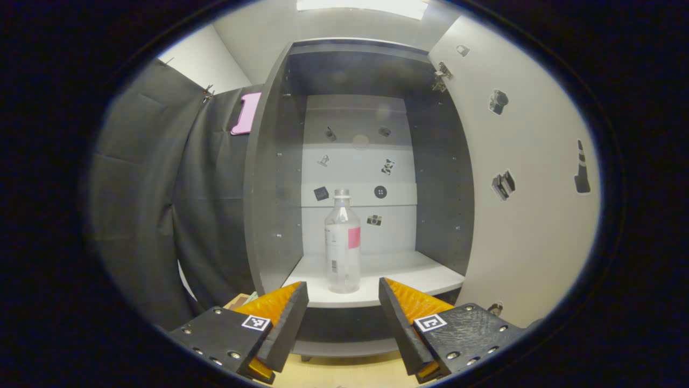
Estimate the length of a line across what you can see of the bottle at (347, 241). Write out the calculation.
Real size ≈ 6.0 cm
Endpoints: (325, 241), (360, 241)
Size in the image = 360 - 325 = 35 px
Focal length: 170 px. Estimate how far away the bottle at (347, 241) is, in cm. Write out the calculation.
Distance = focal length × real size / size in the image = 170 × 6.0 / 35 = 29.1 cm
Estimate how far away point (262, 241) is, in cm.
23.6
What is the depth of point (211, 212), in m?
0.667
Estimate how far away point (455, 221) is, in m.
0.322
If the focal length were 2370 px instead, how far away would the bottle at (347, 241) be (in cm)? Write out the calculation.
Distance = focal length × real size / size in the image = 2370 × 6.0 / 35 = 406.3 cm
